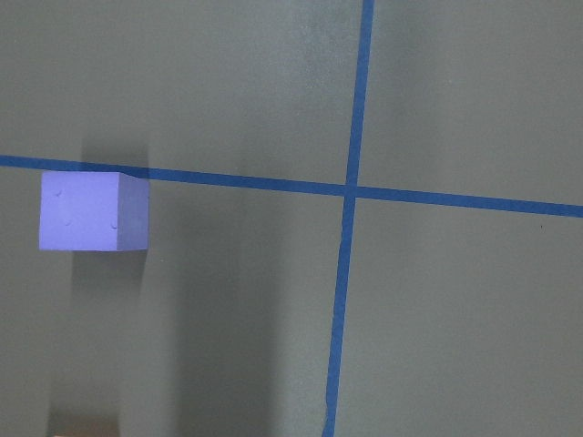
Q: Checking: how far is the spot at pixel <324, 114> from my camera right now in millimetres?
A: About 376 mm
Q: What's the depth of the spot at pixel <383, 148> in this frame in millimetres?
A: About 373 mm
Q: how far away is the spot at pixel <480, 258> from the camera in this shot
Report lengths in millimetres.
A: About 367 mm
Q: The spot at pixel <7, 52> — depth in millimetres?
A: About 388 mm
